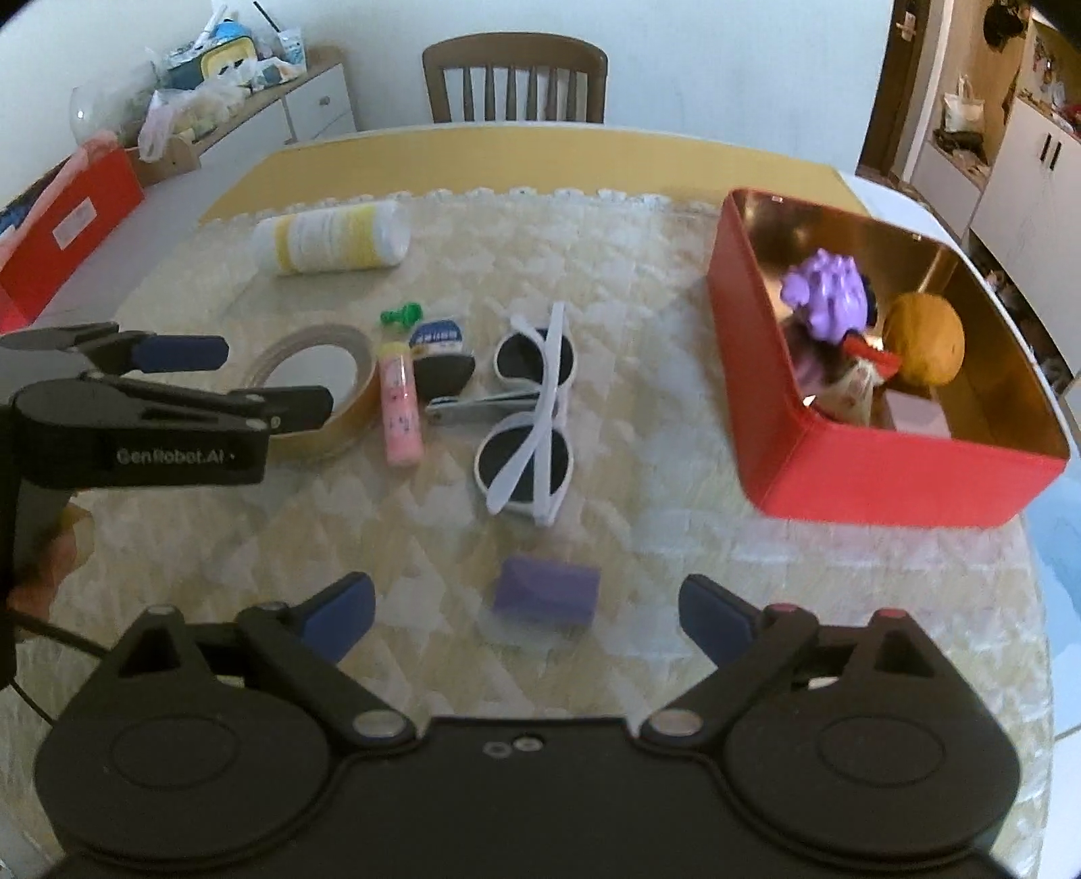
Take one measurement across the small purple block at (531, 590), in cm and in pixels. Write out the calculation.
Physical size ~ 3.8 cm
Edges: (494, 584), (597, 602)
Size in pixels = sqrt((597 - 494)**2 + (602 - 584)**2) = 105 px
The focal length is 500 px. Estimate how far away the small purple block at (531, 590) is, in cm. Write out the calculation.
Distance = focal length * physical size / size in pixels = 500 * 3.8 / 105 = 18.1 cm
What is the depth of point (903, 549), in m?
0.186
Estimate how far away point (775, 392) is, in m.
0.174
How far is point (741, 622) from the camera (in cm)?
9.4
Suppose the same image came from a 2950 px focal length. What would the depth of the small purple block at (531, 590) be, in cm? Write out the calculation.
Distance = focal length * physical size / size in pixels = 2950 * 3.8 / 105 = 106.8 cm
